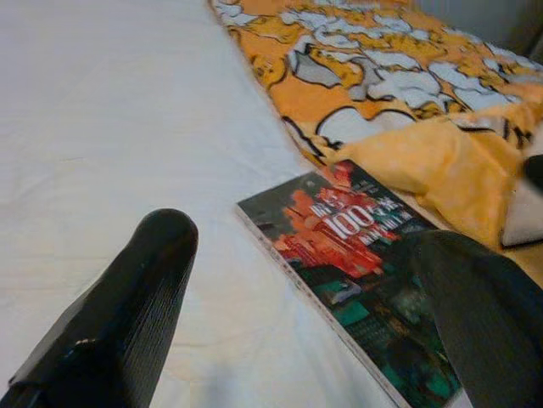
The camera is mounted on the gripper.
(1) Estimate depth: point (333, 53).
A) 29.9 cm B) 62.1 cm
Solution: B)
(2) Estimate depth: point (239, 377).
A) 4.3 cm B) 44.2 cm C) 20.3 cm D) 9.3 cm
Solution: C)
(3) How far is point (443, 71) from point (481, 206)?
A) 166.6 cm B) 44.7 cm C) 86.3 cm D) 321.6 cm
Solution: B)
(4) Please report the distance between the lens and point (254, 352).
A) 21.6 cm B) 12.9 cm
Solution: A)
